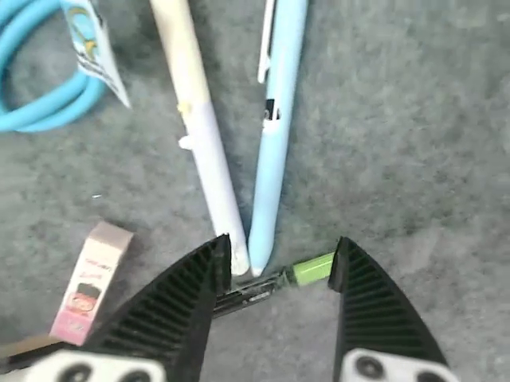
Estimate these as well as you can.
If arms enter from the left and right edges of the photo and the nearer arm always does the grasp, should the left arm take the pink eraser?
Answer: Yes.
If you were aiming the camera, would you swing it right or left to put the pink eraser dead centre?
Answer: Left.
Once the picture is given a quarter turn to the left, is the green-tipped pen at [311, 270] positioned lower or higher than the cream pen at [198, 135]?
Answer: Higher.
Measured horizontally, which is nearer the left border of the photo: the green-tipped pen at [311, 270] or the cream pen at [198, 135]?
Answer: The cream pen.
